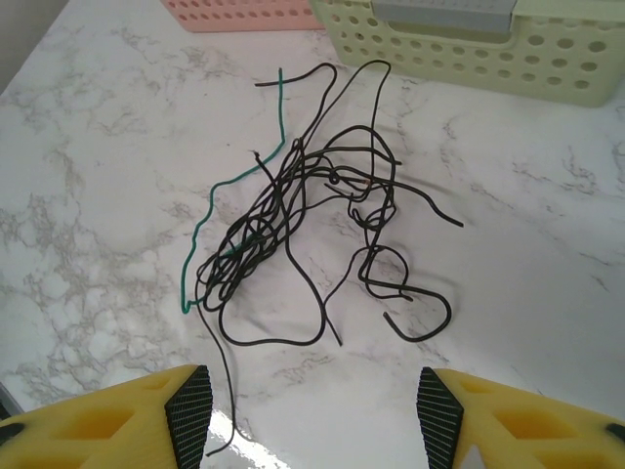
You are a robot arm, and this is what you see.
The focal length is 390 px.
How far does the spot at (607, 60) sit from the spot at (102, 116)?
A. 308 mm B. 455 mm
B. 455 mm
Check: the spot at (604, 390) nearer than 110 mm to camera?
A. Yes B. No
B. No
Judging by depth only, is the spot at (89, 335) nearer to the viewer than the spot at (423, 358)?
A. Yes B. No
B. No
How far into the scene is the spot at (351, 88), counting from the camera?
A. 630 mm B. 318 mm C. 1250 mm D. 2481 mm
B. 318 mm
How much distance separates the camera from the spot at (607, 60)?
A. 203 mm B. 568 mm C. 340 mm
A. 203 mm
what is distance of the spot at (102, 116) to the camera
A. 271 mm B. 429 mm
B. 429 mm
